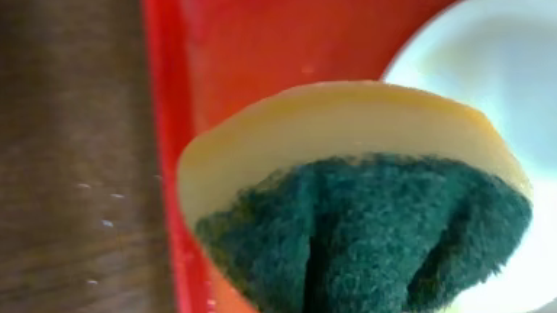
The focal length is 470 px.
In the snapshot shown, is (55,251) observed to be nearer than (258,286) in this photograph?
No

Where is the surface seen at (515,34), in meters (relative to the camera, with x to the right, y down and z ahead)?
(0.117, -0.061, 0.217)

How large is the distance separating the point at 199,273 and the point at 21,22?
0.409ft

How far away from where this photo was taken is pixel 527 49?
8.62 inches

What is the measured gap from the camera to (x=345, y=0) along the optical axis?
21.1 centimetres

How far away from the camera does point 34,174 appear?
8.24 inches

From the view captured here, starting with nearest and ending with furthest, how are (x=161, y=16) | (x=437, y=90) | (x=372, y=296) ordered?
(x=372, y=296)
(x=161, y=16)
(x=437, y=90)

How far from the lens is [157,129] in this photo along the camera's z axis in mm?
210

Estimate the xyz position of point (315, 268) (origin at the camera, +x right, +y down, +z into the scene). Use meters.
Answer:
(0.006, 0.016, 0.069)

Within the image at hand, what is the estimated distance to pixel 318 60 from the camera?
213 millimetres

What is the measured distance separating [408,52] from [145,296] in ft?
0.53

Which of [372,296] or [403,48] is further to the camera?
[403,48]

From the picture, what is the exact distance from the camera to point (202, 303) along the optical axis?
21.7 centimetres

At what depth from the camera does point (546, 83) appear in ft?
0.73

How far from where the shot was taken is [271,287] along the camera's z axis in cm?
6.9

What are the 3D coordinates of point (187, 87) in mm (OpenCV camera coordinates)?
(-38, -29, 208)

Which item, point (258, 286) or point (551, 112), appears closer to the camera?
point (258, 286)

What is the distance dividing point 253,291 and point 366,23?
0.557ft

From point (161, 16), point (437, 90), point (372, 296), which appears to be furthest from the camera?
point (437, 90)

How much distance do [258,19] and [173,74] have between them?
44mm

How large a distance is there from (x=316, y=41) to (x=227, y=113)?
5.2 centimetres

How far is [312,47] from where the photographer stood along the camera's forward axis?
212mm
